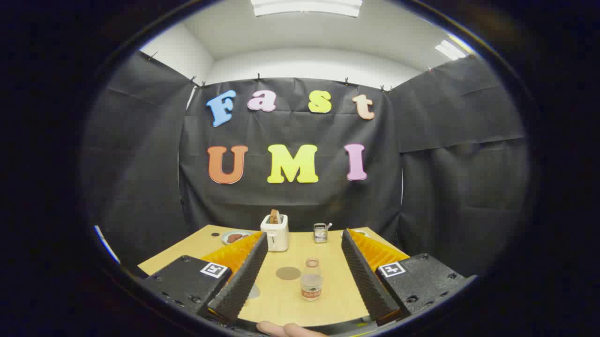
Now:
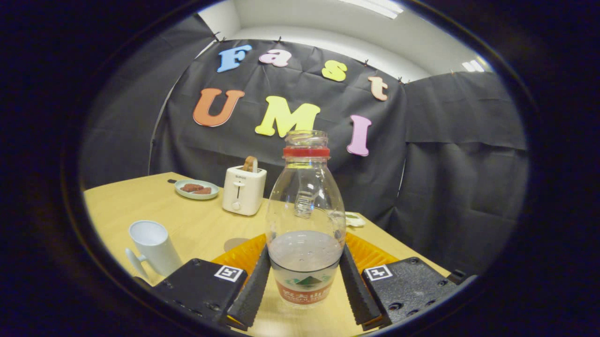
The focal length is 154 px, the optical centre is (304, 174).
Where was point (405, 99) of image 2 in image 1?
[391, 109]
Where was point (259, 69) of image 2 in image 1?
[252, 118]
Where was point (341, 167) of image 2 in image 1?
[345, 193]
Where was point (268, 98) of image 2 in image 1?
[269, 148]
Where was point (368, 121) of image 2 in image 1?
[361, 147]
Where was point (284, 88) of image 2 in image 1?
[280, 133]
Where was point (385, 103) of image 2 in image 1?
[373, 120]
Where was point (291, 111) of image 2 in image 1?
[293, 156]
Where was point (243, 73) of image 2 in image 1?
[239, 124]
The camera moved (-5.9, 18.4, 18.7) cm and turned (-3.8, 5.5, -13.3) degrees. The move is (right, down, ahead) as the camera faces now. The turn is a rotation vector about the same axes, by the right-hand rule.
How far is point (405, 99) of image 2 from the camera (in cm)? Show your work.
Same point in image 1: (391, 109)
Lens distortion: too large to triangulate
Depth by eye ≈ 96.3 cm
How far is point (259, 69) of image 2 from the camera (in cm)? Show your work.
Same point in image 1: (252, 118)
Lens distortion: too large to triangulate
Depth by eye ≈ 76.6 cm
